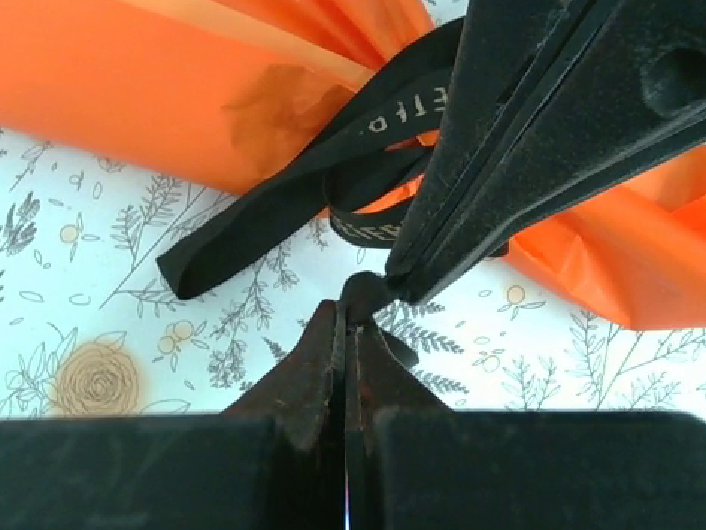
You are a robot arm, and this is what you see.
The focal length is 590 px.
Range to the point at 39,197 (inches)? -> 11.5
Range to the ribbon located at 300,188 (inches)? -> 9.6
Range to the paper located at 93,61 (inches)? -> 9.4
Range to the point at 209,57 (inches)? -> 9.3
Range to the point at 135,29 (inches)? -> 9.2
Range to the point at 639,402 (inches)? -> 10.4
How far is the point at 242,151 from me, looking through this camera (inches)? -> 9.7
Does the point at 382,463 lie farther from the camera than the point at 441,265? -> No.
